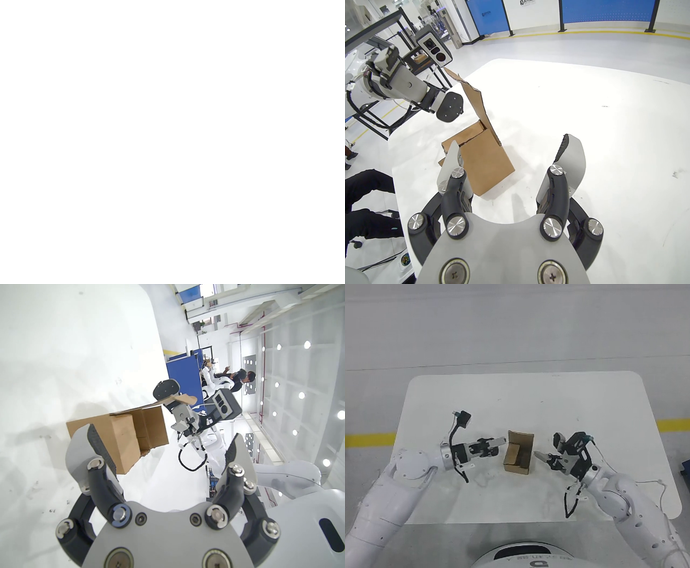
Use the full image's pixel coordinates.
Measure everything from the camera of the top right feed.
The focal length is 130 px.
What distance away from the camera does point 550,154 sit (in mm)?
232

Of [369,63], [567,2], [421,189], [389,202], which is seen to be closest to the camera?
[369,63]

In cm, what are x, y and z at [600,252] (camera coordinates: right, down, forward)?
(10.5, 12.7, 13.7)

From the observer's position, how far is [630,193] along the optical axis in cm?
16.0

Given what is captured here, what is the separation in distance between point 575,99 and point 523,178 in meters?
0.218

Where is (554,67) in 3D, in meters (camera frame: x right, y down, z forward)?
(0.143, -0.230, 0.400)

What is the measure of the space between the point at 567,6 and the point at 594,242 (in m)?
2.958

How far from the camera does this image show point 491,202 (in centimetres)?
21.4

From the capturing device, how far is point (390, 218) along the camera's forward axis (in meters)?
0.690

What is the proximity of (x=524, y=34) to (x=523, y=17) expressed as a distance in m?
0.289

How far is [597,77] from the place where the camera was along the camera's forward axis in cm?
31.5

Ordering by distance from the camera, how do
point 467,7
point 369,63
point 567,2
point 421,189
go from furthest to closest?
point 467,7 > point 567,2 > point 421,189 > point 369,63

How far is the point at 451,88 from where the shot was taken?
563 millimetres

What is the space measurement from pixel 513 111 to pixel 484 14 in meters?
3.767

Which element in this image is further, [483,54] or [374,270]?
[483,54]

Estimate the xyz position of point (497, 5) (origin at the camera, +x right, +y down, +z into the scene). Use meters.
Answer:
(-0.207, -2.741, 2.470)

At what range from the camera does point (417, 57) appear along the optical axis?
3.565ft

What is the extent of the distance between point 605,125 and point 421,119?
56.0 centimetres

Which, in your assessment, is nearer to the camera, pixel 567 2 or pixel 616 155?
pixel 616 155

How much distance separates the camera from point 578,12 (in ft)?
6.039

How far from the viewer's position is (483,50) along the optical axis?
2.816m

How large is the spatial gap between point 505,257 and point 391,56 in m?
0.226
